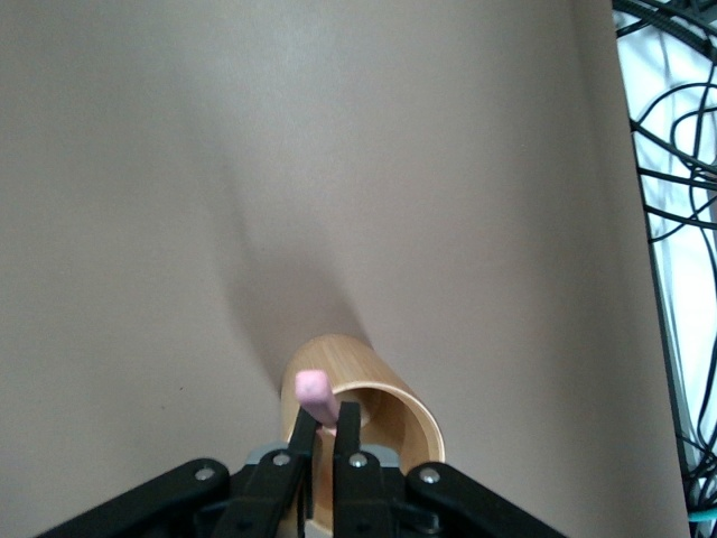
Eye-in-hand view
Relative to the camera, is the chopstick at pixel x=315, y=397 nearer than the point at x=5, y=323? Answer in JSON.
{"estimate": true}
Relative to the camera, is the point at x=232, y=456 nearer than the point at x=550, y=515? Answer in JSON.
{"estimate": true}
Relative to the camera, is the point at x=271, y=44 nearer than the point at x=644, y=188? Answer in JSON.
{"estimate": true}
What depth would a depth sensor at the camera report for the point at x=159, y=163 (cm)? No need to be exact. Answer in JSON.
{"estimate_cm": 30}
